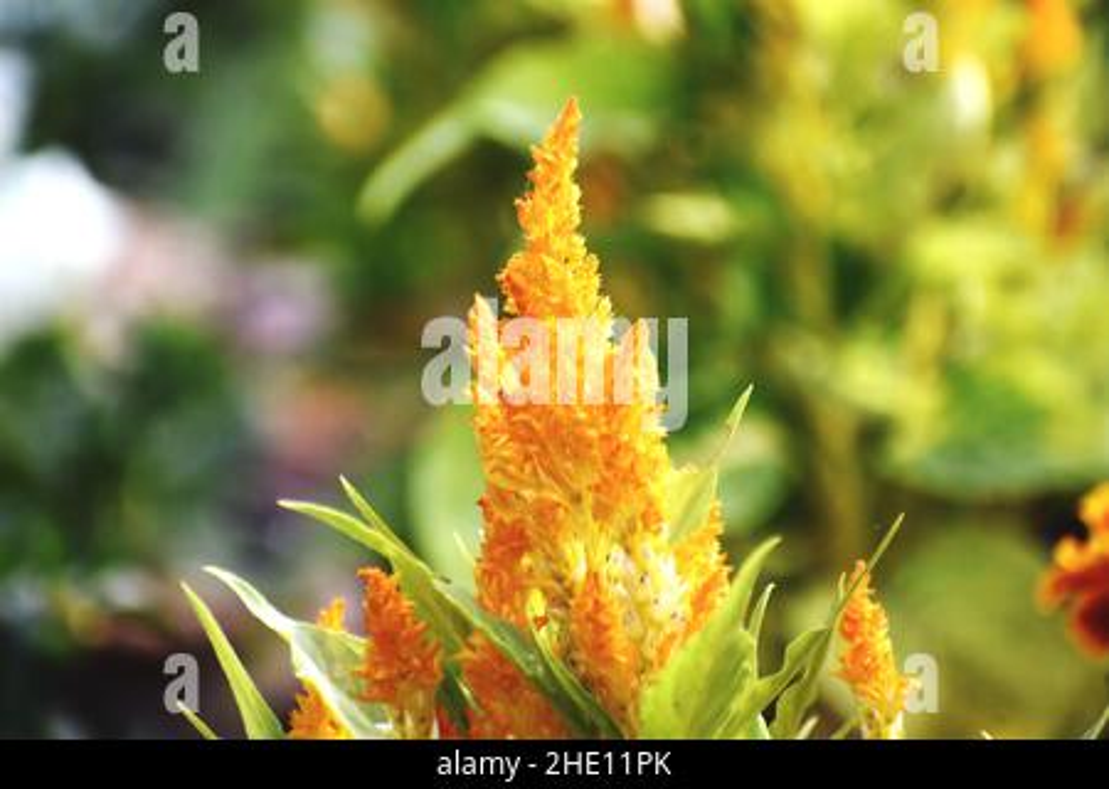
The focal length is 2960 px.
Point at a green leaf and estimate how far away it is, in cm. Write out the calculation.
Location: (464, 617)
Edges: (284, 501), (617, 735)
Size in the image = √((617 - 284)² + (735 - 501)²) = 407 px
Physical size ≈ 7.6 cm
Depth = focal length × physical size / size in the image = 2960 × 7.6 / 407 = 55.3 cm
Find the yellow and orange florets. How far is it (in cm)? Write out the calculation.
Location: (577, 477)
Edges: (563, 112), (627, 733)
Size in the image = √((627 - 563)² + (733 - 112)²) = 624 px
Physical size ≈ 11.4 cm
Depth = focal length × physical size / size in the image = 2960 × 11.4 / 624 = 54.1 cm
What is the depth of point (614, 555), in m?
0.548
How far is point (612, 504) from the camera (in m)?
0.542
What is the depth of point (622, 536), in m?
0.548
